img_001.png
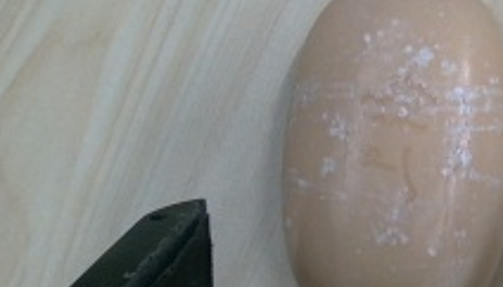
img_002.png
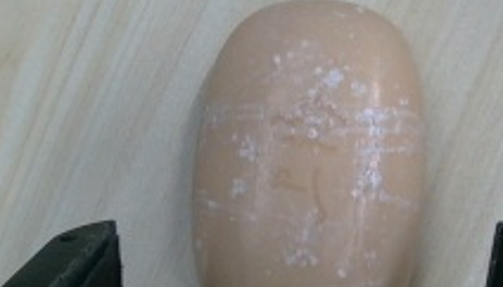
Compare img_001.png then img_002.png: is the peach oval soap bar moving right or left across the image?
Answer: left
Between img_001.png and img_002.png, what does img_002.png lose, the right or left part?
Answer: left
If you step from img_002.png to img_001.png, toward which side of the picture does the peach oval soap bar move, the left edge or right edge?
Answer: right edge
